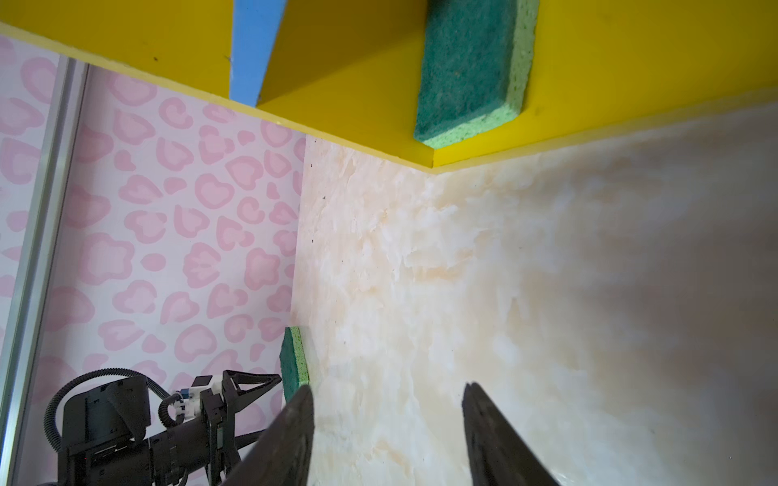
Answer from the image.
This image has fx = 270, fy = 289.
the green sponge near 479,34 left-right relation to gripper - right
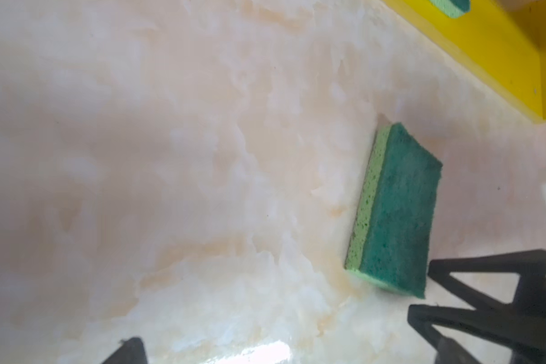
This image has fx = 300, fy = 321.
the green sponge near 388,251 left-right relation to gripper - right
